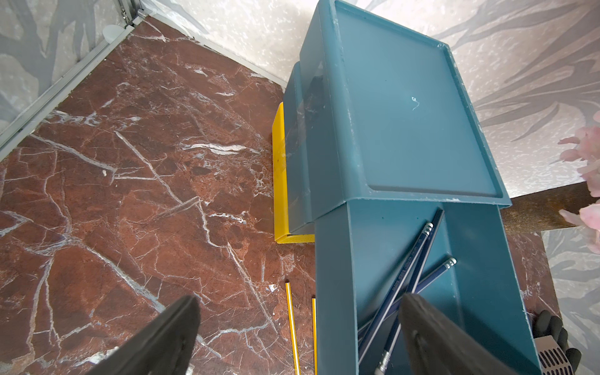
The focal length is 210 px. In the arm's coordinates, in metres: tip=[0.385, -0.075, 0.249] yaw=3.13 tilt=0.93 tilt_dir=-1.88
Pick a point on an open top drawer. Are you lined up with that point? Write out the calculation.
Open top drawer: pixel (334, 276)
Spot straight below the gripper: (239, 290)
Offset right in the image ≈ 0.050 m
Offset up in the image ≈ 0.014 m
Image right, in the arm's axes = (cos(yaw), sin(yaw)) = (cos(3.13), sin(3.13)) = (-1.000, 0.012)
Image up, in the arm's axes = (-sin(yaw), cos(yaw)) = (-0.012, -1.000)
Move = offset right × image right + offset up × image up = 0.050 × (-1.000, 0.012) + 0.014 × (-0.012, -1.000) = (-0.050, -0.013) m
New position = tip + move = (0.385, -0.075) + (-0.050, -0.013) = (0.335, -0.088) m
Length of the move = √((-0.050)² + (-0.013)²) = 0.052 m
Lined up (within 0.02 m)? 0.052 ≥ 0.02, so no
